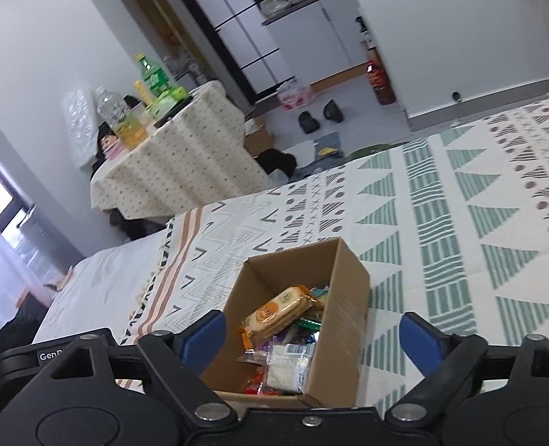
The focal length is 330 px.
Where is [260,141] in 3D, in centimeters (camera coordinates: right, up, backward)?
(-9.7, 54.5, -219.0)

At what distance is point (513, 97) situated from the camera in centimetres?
122.2

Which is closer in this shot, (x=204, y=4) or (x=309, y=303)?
(x=309, y=303)

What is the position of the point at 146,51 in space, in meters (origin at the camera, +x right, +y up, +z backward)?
(-0.774, 0.997, -1.671)

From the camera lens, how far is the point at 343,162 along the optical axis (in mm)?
1641

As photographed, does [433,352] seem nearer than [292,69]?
Yes

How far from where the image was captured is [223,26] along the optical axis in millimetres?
2919

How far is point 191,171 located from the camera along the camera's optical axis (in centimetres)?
99.1

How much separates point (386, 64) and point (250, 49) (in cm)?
205.1

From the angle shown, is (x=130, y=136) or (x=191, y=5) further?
(x=191, y=5)

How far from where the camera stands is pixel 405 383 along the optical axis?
300 millimetres

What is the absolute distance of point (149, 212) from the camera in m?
1.02

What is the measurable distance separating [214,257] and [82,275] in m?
0.79

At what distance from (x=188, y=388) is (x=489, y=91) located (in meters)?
1.74

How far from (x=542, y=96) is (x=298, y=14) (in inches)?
74.69

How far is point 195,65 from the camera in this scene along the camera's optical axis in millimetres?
2982

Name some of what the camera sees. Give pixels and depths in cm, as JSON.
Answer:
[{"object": "open cardboard box", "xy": [349, 298], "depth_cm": 35.1}, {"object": "orange logo", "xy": [267, 313], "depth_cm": 38.6}, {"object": "dotted cloth", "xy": [177, 150], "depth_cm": 94.9}, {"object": "patterned cover", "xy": [503, 231], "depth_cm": 36.2}]

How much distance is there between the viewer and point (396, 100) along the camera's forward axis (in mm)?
1827
